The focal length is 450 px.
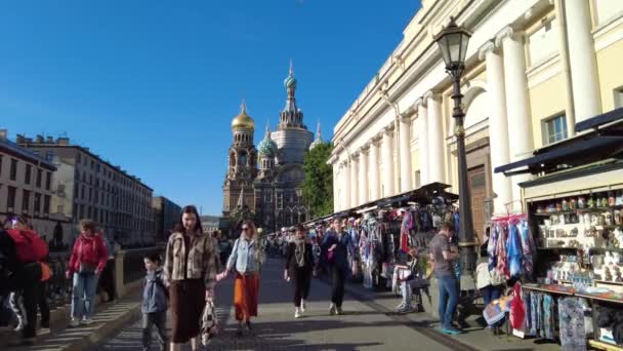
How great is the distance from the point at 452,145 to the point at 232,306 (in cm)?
1180

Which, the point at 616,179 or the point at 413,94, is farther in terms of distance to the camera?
the point at 413,94

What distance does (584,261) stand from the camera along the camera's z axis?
6684mm

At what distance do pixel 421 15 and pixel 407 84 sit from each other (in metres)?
3.88

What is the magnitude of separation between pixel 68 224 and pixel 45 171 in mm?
6174

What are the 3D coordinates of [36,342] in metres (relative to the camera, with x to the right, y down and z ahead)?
(-4.14, 2.50, 6.69)

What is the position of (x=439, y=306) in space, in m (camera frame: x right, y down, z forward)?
(2.25, 2.31, 7.85)

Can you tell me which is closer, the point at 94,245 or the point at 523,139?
the point at 94,245

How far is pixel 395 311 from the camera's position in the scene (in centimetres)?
975

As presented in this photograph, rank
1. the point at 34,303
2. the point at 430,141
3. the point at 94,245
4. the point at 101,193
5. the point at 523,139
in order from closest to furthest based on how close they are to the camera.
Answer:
the point at 34,303
the point at 94,245
the point at 523,139
the point at 430,141
the point at 101,193

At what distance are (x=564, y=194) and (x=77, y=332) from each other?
317 inches

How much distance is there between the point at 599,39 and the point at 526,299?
24.3 feet

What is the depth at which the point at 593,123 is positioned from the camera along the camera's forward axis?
5.84 metres

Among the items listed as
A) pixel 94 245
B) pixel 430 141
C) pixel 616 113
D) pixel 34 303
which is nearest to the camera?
pixel 616 113

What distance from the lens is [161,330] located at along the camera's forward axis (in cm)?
618

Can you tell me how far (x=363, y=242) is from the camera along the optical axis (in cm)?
1458

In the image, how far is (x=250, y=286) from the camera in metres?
7.93

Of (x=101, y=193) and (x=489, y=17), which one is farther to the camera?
(x=101, y=193)

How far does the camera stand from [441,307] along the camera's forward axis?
25.2 ft

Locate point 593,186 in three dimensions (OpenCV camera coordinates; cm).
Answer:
(377, 14, 594)

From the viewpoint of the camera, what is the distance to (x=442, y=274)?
7.49 meters

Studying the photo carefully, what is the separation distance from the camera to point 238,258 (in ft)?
26.3

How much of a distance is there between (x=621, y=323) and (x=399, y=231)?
828 cm
